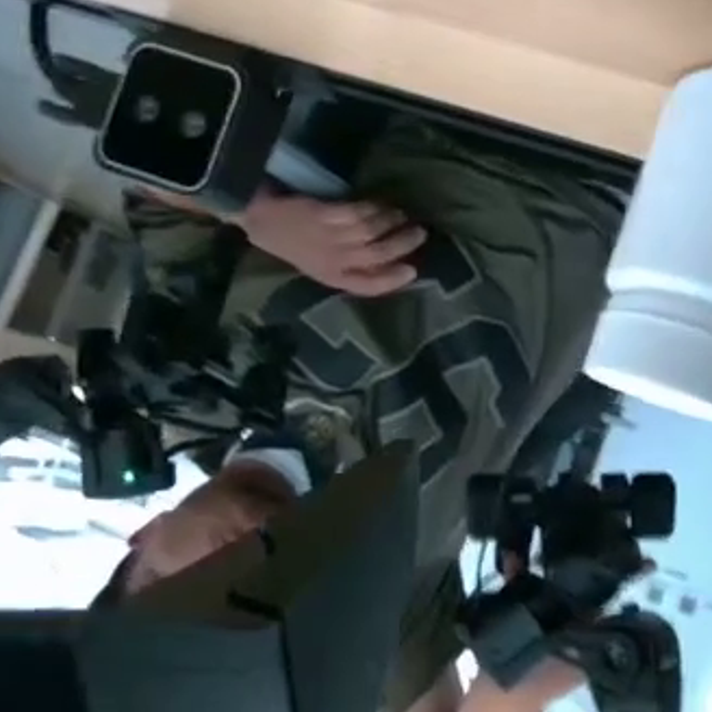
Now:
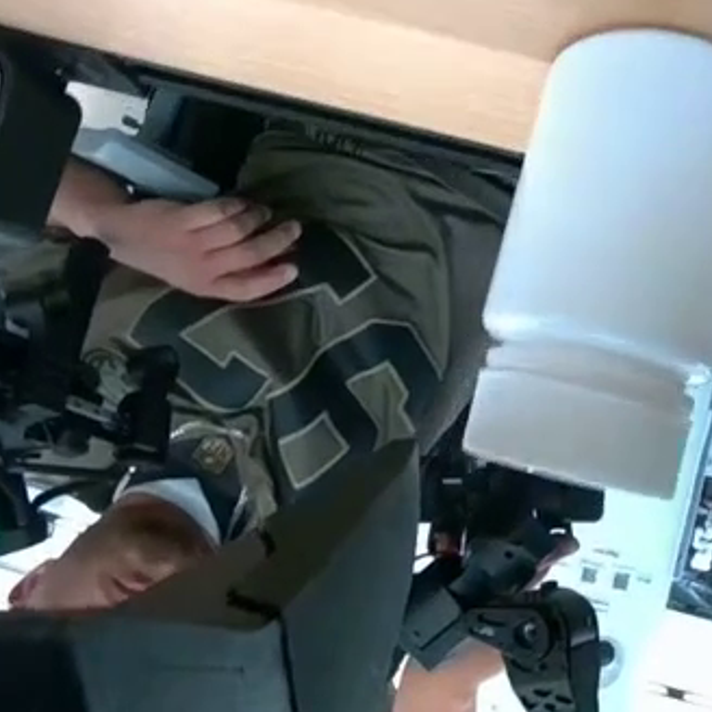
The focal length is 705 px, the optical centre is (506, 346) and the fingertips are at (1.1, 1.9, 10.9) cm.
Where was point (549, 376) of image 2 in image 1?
[657, 315]
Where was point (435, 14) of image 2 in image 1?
[581, 48]
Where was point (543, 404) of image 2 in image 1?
[652, 334]
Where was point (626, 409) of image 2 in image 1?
out of view
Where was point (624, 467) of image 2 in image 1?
[708, 385]
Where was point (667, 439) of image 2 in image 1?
out of view
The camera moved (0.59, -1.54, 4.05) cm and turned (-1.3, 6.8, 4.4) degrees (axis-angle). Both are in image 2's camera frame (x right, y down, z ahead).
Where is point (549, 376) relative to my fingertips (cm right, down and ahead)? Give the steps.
In image 1: (657, 315)
Lens distortion: small
Corrected for the turn = (657, 315) rotated by (1.3, -6.8, -4.4) degrees = (568, 292)
Parallax in y = 292 − 376 = -84 px
Pixels from centre = 292 − 346 = -54 px
Depth = (focal length × move down − pixels from centre × move ahead) / parallax = (705 × (-1.54) − (-54) × 4.05) / (-84) = (-1085.7 − (-218.7)) / (-84) = -867 / (-84) = 10.3 cm
Right of the camera = (x − centre x) × depth / focal length = (549 − 506) × 10.3 / 705 = 0.6 cm
Down from the camera = (y − centre y) × depth / focal length = (376 − 346) × 10.3 / 705 = 0.4 cm
From the fingertips = (right, down, depth) − fingertips = (0.6, 0.4, 10.3) − (1.1, 1.9, 10.9) = (-0.5, -1.5, -0.6) cm
Between the fingers? maybe
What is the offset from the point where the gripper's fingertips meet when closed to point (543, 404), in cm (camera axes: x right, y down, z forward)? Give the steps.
In image 1: (652, 334)
Lens distortion: small
Corrected for the turn = (652, 334) rotated by (1.3, -6.8, -4.4) degrees = (565, 311)
Parallax in y = 311 − 404 = -93 px
Pixels from centre = 311 − 346 = -35 px
Depth = (focal length × move down − pixels from centre × move ahead) / parallax = (705 × (-1.54) − (-35) × 4.05) / (-93) = (-1085.7 − (-141.75)) / (-93) = -943.95 / (-93) = 10.2 cm
Right of the camera = (x − centre x) × depth / focal length = (543 − 506) × 10.2 / 705 = 0.5 cm
Down from the camera = (y − centre y) × depth / focal length = (404 − 346) × 10.2 / 705 = 0.8 cm
From the fingertips = (right, down, depth) − fingertips = (0.5, 0.8, 10.2) − (1.1, 1.9, 10.9) = (-0.6, -1.1, -0.7) cm
Between the fingers? maybe
